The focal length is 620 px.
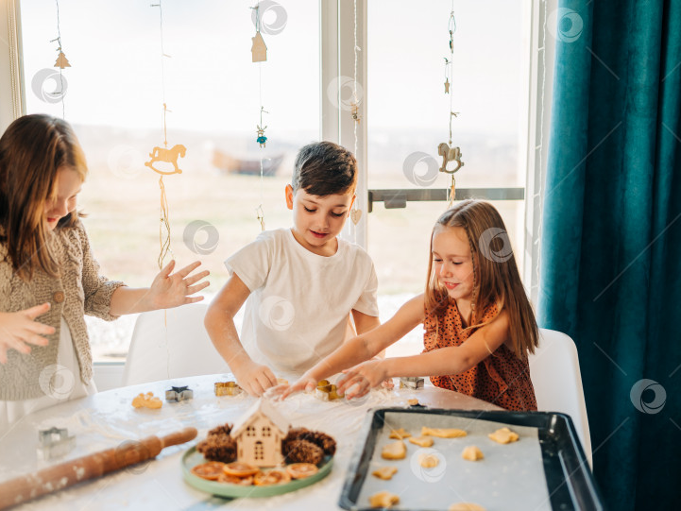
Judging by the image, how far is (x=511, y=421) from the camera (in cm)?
107

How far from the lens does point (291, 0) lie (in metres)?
2.09

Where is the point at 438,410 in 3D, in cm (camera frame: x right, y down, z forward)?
(17, 27, 108)

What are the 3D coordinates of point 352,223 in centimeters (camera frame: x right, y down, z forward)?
(4, -11, 216)

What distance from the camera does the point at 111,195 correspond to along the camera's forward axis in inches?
84.2

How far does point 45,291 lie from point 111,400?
0.28 m

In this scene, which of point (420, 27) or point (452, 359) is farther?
point (420, 27)

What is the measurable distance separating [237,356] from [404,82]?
115 cm

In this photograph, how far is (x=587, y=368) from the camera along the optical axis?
207 centimetres

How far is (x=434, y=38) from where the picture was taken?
2.12 metres

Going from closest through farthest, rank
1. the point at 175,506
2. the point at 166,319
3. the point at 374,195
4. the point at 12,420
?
the point at 175,506, the point at 12,420, the point at 166,319, the point at 374,195

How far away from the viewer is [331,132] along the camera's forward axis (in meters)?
2.16

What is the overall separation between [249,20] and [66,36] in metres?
0.60

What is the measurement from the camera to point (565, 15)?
6.29 ft

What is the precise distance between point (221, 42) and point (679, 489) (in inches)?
83.7

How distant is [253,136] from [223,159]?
129mm

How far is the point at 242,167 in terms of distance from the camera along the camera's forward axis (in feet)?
7.01

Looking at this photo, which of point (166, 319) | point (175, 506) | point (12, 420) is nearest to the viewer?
point (175, 506)

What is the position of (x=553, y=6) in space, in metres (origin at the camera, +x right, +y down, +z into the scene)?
(0.71, -0.83, 2.10)

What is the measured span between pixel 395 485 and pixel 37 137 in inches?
39.0

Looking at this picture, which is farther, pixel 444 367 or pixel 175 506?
pixel 444 367

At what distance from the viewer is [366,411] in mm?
1271
